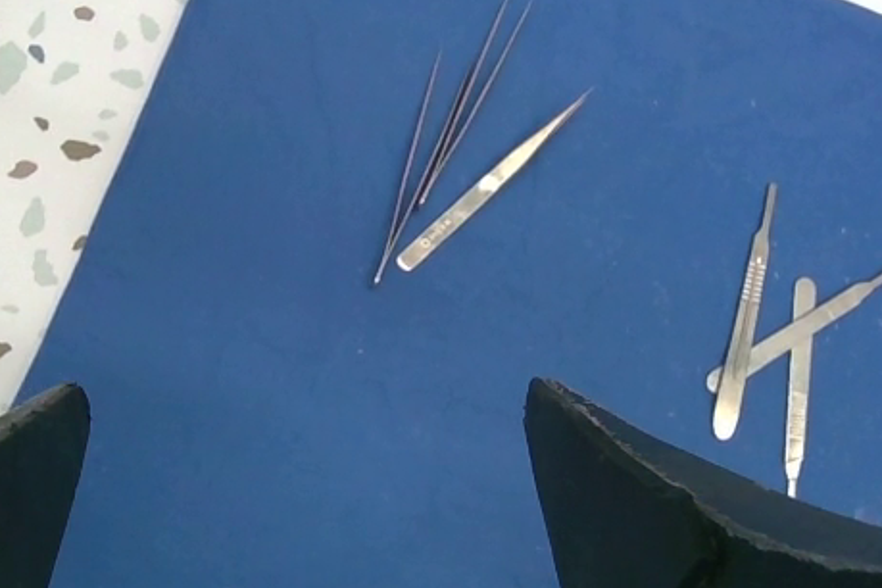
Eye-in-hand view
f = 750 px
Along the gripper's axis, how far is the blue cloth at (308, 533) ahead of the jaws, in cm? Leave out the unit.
6.1
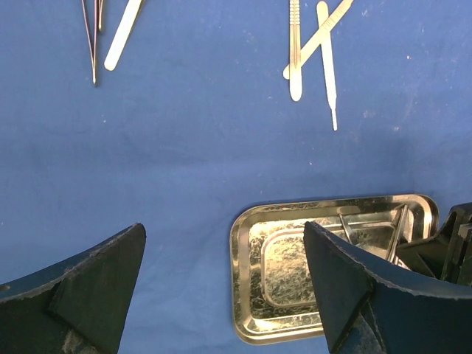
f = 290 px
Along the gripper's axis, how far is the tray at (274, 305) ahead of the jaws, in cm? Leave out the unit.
3.0
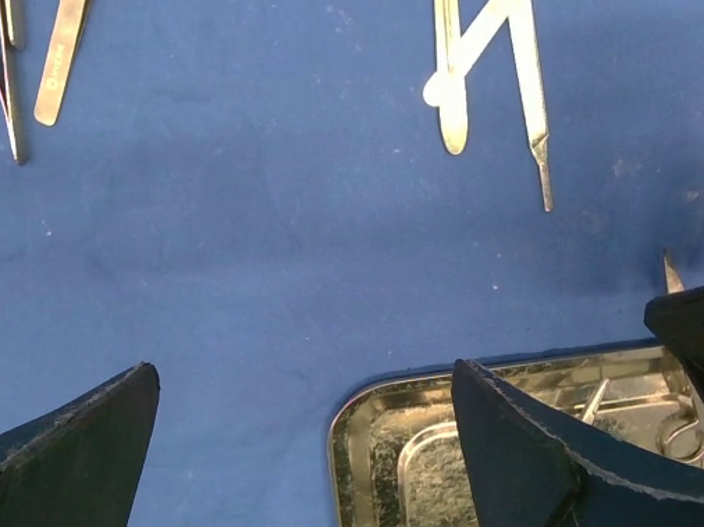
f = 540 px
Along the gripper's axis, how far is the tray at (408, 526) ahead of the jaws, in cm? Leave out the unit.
1.5
